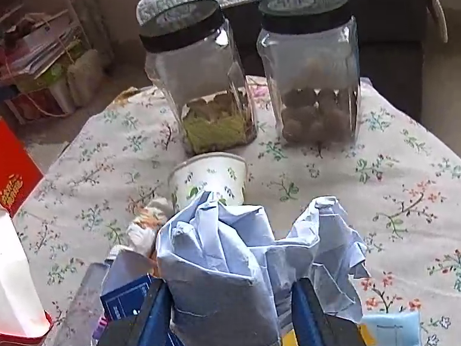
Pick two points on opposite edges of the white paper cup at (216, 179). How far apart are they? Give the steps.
Physical size ≈ 7.5 cm
Edge pixels: (169, 184), (246, 176)
Size in the image = sqrt((246 - 169)^2 + (184 - 176)^2) = 77 px
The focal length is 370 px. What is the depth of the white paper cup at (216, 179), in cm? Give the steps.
Distance = focal length * physical size / size in the image = 370 * 7.5 / 77 = 36.0 cm
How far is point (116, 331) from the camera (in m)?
0.091
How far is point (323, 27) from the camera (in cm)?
30.2
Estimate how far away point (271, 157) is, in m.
0.409
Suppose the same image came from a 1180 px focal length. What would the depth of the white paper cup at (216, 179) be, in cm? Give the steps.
Distance = focal length * physical size / size in the image = 1180 * 7.5 / 77 = 114.9 cm
